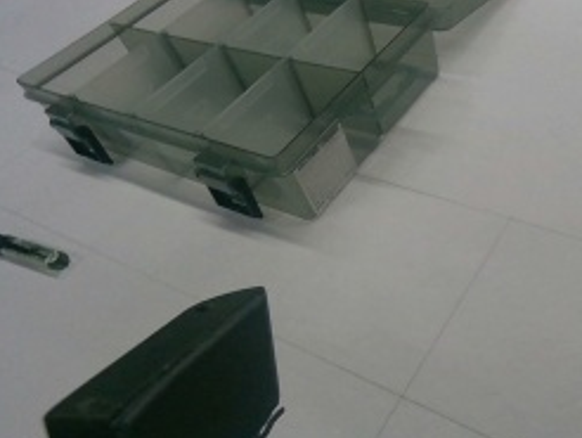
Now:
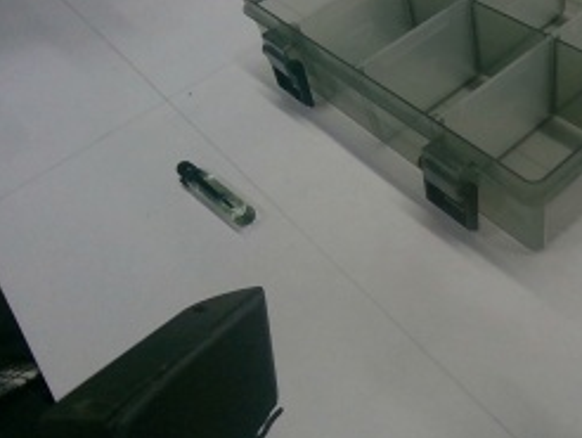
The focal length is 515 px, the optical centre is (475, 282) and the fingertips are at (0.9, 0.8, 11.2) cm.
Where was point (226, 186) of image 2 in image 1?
[36, 243]
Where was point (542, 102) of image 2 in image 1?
[301, 111]
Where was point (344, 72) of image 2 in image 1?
[121, 121]
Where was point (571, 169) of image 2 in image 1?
[307, 143]
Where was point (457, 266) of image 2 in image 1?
[250, 248]
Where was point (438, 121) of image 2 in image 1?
[200, 135]
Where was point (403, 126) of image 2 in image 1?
[179, 150]
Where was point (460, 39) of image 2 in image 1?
[224, 80]
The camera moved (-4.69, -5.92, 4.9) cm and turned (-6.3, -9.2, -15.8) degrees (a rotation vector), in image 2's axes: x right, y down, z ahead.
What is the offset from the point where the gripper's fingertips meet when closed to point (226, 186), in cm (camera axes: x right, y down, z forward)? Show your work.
Same point in image 1: (36, 243)
Lens distortion: small
Without the rotation = (36, 243) rotated by (6.3, 9.2, 15.8) degrees = (184, 95)
Disparity in y = 95 - 186 = -91 px
Pixels from centre = 95 - 282 = -187 px
Depth = (focal length * move down - pixels from centre * move ahead) / disparity = (515 * (-5.92) - (-187) * 4.9) / (-91) = (-3048.8 - (-916.3)) / (-91) = -2132.5 / (-91) = 23.4 cm
Right of the camera = (x - centre x) * depth / focal length = (226 - 475) * 23.4 / 515 = -11.3 cm
Down from the camera = (y - centre y) * depth / focal length = (186 - 282) * 23.4 / 515 = -4.4 cm
From the fingertips = (right, down, depth) - fingertips = (-11.3, -4.4, 23.4) - (0.9, 0.8, 11.2) = (-12.2, -5.2, 12.2) cm
Between the fingers? no
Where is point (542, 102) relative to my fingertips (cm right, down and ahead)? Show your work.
Same point in image 1: (301, 111)
Lens distortion: small
Without the rotation = (301, 111) rotated by (6.3, 9.2, 15.8) degrees = (443, 22)
Disparity in x = 443 - 542 = -99 px
Pixels from centre = 443 - 475 = -32 px
Depth = (focal length * move right - pixels from centre * move ahead) / disparity = (515 * (-4.69) - (-32) * 4.9) / (-99) = (-2415.35 - (-156.8)) / (-99) = -2258.55 / (-99) = 22.8 cm
Right of the camera = (x - centre x) * depth / focal length = (542 - 475) * 22.8 / 515 = 3.0 cm
Down from the camera = (y - centre y) * depth / focal length = (102 - 282) * 22.8 / 515 = -8.0 cm
From the fingertips = (right, down, depth) - fingertips = (3.0, -8.0, 22.8) - (0.9, 0.8, 11.2) = (2.1, -8.8, 11.6) cm
Between the fingers? no
